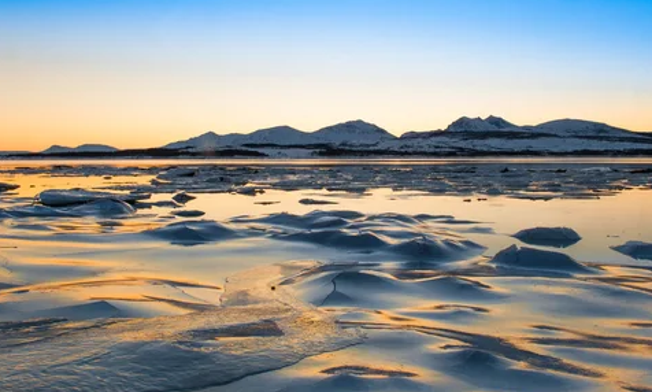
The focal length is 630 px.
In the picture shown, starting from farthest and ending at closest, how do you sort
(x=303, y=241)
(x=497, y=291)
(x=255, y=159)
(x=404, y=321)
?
(x=255, y=159) → (x=303, y=241) → (x=497, y=291) → (x=404, y=321)

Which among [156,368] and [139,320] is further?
[139,320]

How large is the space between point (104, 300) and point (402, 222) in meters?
5.83

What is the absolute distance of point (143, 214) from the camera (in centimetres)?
1187

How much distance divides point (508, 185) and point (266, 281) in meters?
16.0

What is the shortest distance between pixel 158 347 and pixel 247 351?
49cm

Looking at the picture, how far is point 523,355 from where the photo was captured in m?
3.48

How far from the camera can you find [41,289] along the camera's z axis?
530 cm

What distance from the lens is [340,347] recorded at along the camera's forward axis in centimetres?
367

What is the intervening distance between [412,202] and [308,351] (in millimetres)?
10912

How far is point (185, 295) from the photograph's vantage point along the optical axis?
511cm

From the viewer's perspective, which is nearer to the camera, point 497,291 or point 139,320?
point 139,320

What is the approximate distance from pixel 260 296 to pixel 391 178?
20.8 m

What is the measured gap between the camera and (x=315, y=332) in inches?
156

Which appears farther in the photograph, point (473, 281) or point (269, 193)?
point (269, 193)

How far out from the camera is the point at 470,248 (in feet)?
24.2

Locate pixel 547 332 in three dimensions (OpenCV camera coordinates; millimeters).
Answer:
(1392, 858, 3945)

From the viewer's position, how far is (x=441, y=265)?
642 centimetres

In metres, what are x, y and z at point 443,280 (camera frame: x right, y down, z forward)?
(1.02, 0.73, 5.47)

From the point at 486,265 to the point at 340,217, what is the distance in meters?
4.48

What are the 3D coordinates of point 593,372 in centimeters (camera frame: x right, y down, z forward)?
(137, 90, 320)

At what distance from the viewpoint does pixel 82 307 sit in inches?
182

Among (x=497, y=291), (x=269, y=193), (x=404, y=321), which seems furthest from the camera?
(x=269, y=193)
